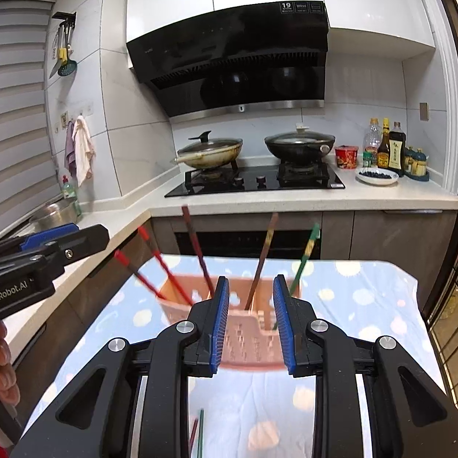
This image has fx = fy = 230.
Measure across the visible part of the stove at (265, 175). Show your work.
True size ~ 70.2 cm
Edge pixels: (184, 180), (334, 172)
Apparent size = sqrt((334 - 184)**2 + (180 - 172)**2) = 150 px
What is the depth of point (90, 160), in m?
0.81
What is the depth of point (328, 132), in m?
1.15
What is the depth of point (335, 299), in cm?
42.2
